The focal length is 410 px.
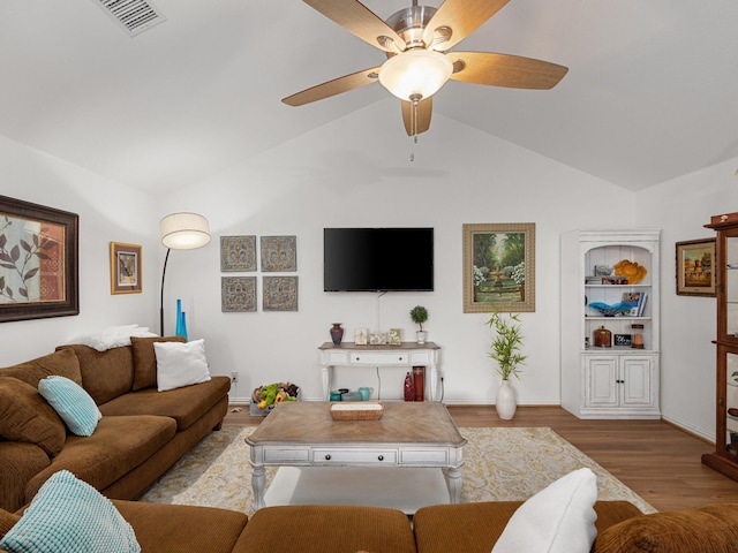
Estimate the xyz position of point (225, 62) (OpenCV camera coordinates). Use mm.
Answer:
(-987, -1471, 2846)

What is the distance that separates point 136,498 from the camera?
2641mm

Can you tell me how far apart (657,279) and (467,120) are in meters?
2.51

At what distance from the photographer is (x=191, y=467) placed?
120 inches

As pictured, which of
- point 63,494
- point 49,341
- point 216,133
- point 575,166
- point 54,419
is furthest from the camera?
point 575,166

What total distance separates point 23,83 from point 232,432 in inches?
117

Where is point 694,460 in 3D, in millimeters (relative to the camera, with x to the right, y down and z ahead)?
(2454, 1385, 3117)

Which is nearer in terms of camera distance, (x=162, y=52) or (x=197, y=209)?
(x=162, y=52)

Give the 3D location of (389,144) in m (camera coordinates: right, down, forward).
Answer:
(0.22, -1.47, 4.61)

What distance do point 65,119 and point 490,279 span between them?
157 inches

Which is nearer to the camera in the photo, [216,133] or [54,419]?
[54,419]

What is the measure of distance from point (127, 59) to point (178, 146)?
132cm

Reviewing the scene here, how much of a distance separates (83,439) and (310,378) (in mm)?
2482

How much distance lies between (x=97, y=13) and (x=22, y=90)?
765 mm

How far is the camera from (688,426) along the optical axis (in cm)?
369

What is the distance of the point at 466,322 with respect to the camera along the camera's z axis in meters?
4.55

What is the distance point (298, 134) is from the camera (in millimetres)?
4574

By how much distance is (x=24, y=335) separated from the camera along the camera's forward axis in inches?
114

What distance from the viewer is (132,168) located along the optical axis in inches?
151

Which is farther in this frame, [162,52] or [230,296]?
[230,296]

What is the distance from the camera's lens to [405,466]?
231 centimetres

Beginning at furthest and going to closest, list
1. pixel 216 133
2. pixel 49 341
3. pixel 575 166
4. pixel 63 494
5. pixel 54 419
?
pixel 575 166
pixel 216 133
pixel 49 341
pixel 54 419
pixel 63 494

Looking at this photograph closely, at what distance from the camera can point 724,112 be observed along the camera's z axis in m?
2.77
